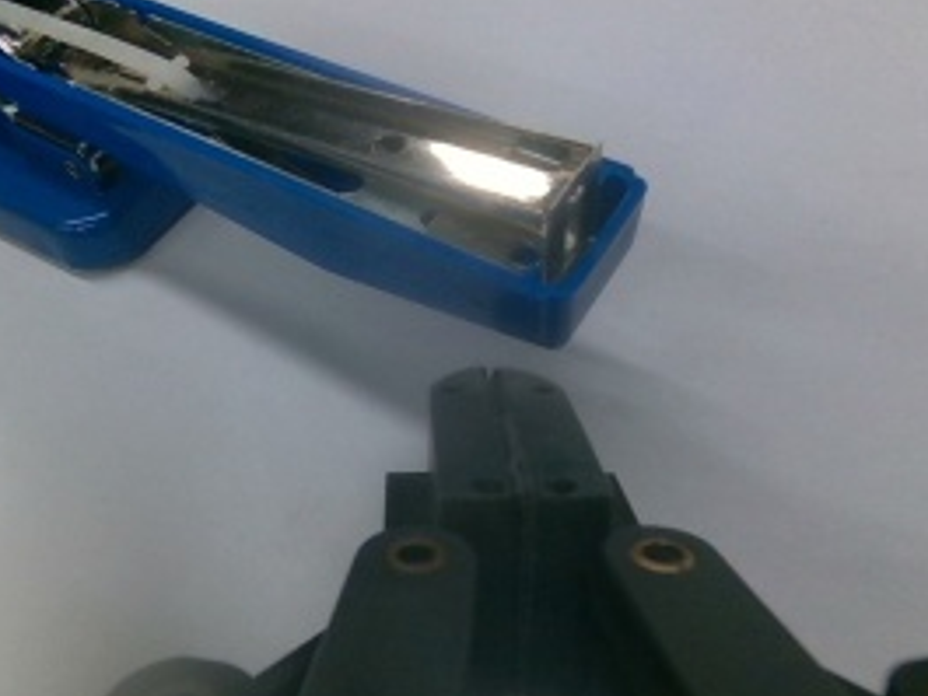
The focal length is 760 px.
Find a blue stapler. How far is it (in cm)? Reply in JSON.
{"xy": [61, 106], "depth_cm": 12.5}
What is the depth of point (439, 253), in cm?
9.4
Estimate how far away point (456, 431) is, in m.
0.09
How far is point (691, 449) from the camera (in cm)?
11.5
